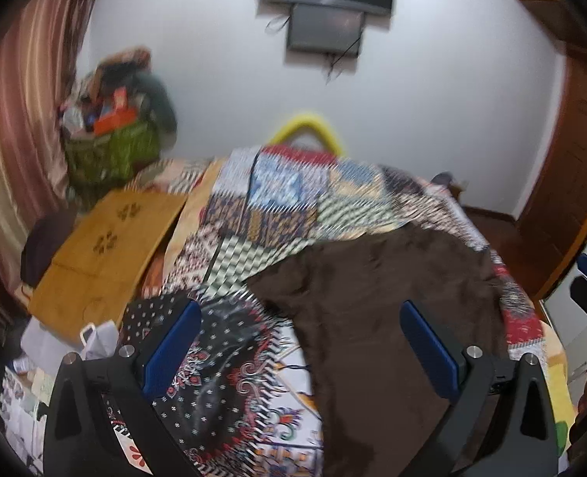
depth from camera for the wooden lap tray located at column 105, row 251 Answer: 44.6 cm
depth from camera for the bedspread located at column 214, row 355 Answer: 26.5 cm
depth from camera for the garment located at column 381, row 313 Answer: 29.5 cm
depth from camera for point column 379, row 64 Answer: 103.3 cm
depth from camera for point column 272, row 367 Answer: 25.5 cm
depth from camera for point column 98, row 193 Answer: 109.4 cm
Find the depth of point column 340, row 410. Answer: 19.0 cm
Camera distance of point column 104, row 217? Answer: 53.4 cm
